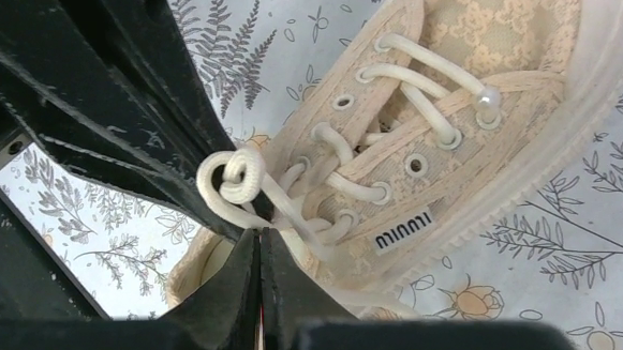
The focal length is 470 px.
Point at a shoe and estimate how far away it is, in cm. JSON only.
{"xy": [459, 103], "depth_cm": 16.8}
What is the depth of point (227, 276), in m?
0.10
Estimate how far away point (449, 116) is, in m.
0.17
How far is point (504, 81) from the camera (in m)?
0.17
